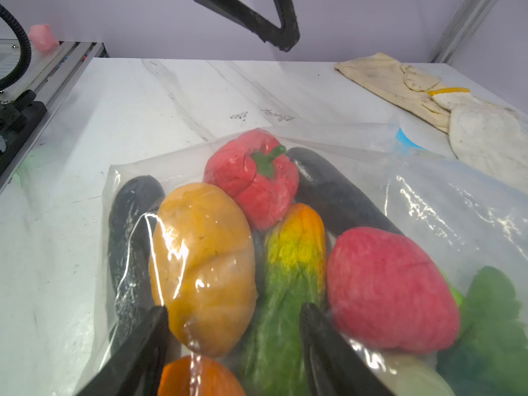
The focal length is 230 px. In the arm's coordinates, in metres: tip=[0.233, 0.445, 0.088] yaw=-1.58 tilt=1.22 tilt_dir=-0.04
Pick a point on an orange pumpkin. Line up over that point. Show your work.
Orange pumpkin: pixel (203, 264)
Going straight down, the gripper lands at: (221, 350)
Offset right in the image ≈ -0.012 m
Offset up in the image ≈ 0.023 m
Image right, in the arm's axes = (cos(yaw), sin(yaw)) = (cos(-1.58), sin(-1.58)) = (-0.009, -1.000)
Image up, in the arm's axes = (-sin(yaw), cos(yaw)) = (1.000, -0.009)
Move = offset right × image right + offset up × image up = -0.012 × (-0.009, -1.000) + 0.023 × (1.000, -0.009) = (0.023, 0.012) m
Goal = tip + move = (0.233, 0.445) + (0.023, 0.012) = (0.256, 0.457) m
Length of the move = √(0.023² + 0.012²) = 0.026 m
Lined up before the move (within 0.02 m)? 0.026 ≥ 0.02, so no
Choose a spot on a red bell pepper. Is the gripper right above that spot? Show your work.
Red bell pepper: pixel (252, 179)
Going straight down, the gripper lands at: (221, 350)
Offset right in the image ≈ 0.015 m
Offset up in the image ≈ 0.077 m
Image right, in the arm's axes = (cos(yaw), sin(yaw)) = (cos(-1.58), sin(-1.58)) = (-0.009, -1.000)
Image up, in the arm's axes = (-sin(yaw), cos(yaw)) = (1.000, -0.009)
Move = offset right × image right + offset up × image up = 0.015 × (-0.009, -1.000) + 0.077 × (1.000, -0.009) = (0.077, -0.016) m
Goal = tip + move = (0.233, 0.445) + (0.077, -0.016) = (0.310, 0.429) m
Length of the move = √(0.077² + (-0.016)²) = 0.079 m
Lined up (within 0.02 m)? 0.079 ≥ 0.02, so no
